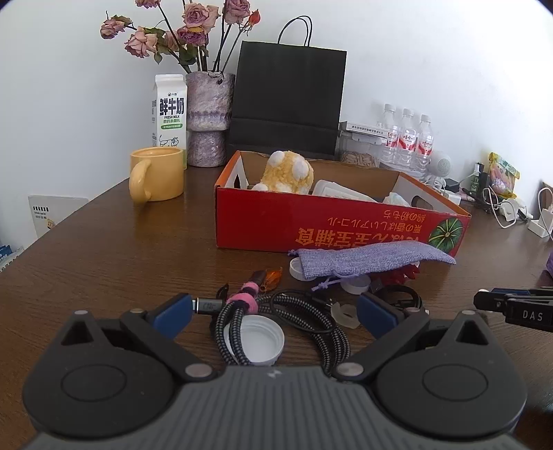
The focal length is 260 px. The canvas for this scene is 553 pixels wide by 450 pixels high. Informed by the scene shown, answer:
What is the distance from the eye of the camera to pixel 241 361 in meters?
0.138

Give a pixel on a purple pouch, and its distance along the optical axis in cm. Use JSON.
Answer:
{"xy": [373, 258], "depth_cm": 21.0}

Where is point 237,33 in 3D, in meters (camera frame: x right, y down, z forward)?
(-0.103, -0.542, 0.552)

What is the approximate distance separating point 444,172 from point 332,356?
73.7cm

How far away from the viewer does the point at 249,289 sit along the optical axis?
186 mm

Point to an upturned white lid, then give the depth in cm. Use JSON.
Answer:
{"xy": [258, 341], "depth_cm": 15.9}

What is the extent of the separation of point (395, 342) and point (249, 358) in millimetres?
101

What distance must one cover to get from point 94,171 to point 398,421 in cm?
98.7

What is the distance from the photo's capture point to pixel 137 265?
0.786ft

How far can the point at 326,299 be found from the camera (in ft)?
0.693

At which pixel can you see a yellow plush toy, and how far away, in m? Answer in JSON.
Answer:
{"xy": [287, 171], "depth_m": 0.296}

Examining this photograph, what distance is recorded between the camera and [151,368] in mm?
55

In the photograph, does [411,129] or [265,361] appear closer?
[265,361]

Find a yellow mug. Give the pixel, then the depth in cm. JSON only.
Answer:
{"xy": [157, 178], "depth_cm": 37.6}

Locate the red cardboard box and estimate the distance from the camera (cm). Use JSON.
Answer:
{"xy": [311, 222], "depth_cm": 27.0}

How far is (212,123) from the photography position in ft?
1.854

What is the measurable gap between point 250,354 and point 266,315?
4.7 centimetres

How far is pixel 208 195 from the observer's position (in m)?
0.440

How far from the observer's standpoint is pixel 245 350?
0.493 feet

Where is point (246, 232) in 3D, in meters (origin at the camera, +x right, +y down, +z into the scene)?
(-0.030, 0.001, 0.274)

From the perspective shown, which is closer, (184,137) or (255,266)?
(255,266)

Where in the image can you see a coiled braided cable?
(238,312)

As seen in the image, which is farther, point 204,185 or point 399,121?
point 399,121
